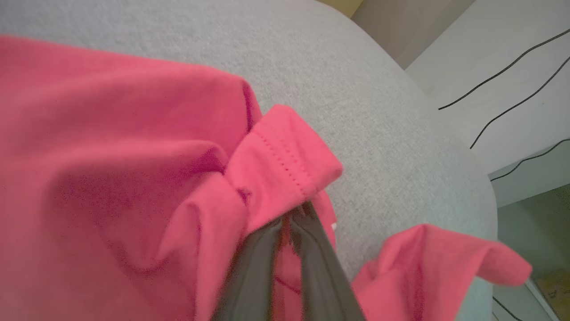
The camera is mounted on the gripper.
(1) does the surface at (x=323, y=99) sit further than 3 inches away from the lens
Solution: yes
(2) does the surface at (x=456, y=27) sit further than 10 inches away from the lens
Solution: yes
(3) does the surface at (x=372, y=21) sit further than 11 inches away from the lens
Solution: yes
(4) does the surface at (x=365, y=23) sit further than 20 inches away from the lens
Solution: yes
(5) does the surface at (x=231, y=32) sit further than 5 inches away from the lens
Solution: yes
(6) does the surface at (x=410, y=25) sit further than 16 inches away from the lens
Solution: yes
